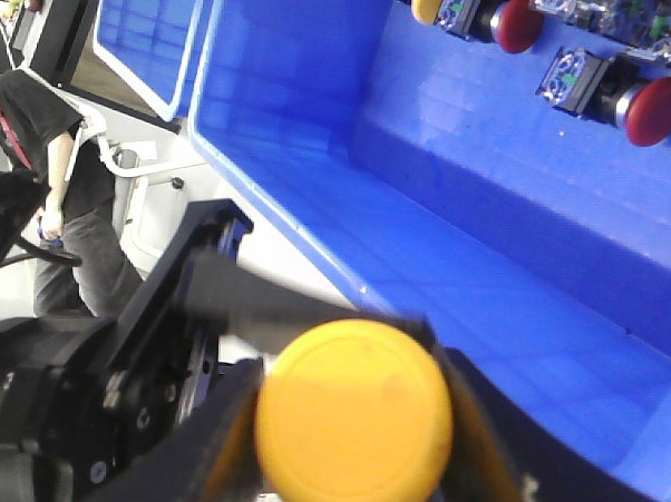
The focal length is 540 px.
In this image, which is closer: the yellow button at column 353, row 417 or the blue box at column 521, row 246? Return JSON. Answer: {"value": "yellow button"}
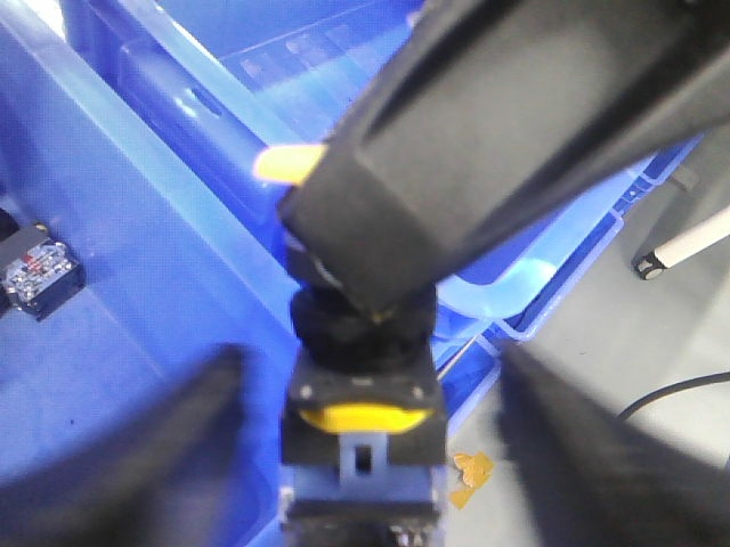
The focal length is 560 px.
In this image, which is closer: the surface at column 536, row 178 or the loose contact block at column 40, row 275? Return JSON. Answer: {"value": "surface at column 536, row 178"}
